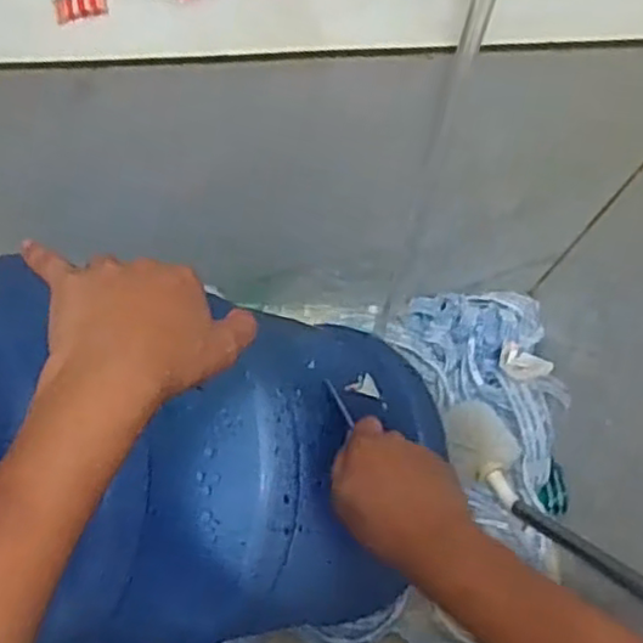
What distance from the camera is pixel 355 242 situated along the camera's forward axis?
2.689 feet

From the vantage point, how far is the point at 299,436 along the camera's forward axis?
510 mm

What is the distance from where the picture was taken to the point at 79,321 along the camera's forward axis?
1.272ft

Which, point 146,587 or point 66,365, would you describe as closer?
point 66,365

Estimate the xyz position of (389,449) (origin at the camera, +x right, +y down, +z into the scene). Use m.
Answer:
(0.042, 0.082, 0.491)

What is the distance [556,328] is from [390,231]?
0.204m

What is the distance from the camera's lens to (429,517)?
1.440ft

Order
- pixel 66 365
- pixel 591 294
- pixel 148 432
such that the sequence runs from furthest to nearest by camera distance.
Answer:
pixel 591 294, pixel 148 432, pixel 66 365

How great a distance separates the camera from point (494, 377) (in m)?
0.807

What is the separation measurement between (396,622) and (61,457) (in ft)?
1.677

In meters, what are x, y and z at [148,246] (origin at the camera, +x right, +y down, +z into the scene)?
(-0.159, -0.066, 0.721)

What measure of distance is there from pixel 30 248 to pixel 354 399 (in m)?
0.249

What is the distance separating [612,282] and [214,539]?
52.4cm

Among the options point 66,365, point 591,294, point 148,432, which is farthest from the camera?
point 591,294

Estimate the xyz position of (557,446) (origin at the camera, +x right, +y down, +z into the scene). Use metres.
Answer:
(0.247, 0.135, 0.830)

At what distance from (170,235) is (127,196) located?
0.213 ft

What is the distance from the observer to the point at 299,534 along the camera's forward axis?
50.3cm

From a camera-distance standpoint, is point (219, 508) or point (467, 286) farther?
point (467, 286)

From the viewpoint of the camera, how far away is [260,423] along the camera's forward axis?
1.589 feet

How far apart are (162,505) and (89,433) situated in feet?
0.296

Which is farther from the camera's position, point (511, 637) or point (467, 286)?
point (467, 286)

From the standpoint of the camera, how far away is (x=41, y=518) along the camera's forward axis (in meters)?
0.315

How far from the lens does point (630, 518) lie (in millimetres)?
764
